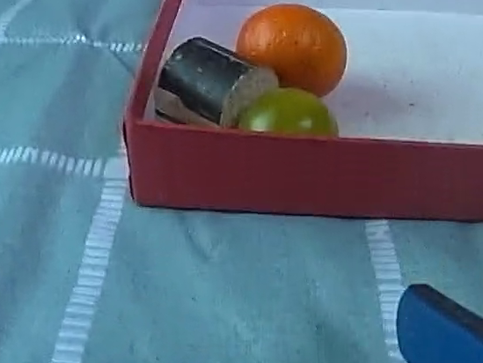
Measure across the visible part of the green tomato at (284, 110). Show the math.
Physical size ≈ 2.8 cm
Endpoints: (245, 108), (330, 113)
Size in the image = √((330 - 245)² + (113 - 108)²) = 85 px
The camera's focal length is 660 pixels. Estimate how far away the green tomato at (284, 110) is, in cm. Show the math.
Depth = focal length × physical size / size in the image = 660 × 2.8 / 85 = 21.7 cm
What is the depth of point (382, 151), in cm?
19.0
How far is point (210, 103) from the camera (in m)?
0.226
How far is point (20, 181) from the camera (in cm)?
23.0
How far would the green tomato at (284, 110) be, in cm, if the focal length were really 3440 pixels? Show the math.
Depth = focal length × physical size / size in the image = 3440 × 2.8 / 85 = 113.3 cm
